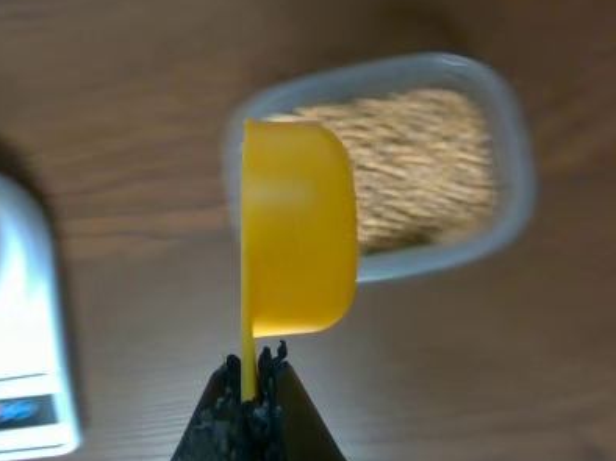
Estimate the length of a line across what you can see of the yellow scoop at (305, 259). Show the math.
Real size ≈ 2.9 cm
Endpoints: (242, 260), (357, 259)
Size in the image = √((357 - 242)² + (260 - 259)²) = 115 px
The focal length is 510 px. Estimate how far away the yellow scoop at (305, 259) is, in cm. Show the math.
Distance from the camera = focal length · real size / size in the image = 510 · 2.9 / 115 = 12.9 cm
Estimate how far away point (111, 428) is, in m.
0.377
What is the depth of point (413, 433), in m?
0.343
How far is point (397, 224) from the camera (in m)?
0.297
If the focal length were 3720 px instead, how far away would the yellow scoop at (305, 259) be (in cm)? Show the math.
Distance from the camera = focal length · real size / size in the image = 3720 · 2.9 / 115 = 93.8 cm
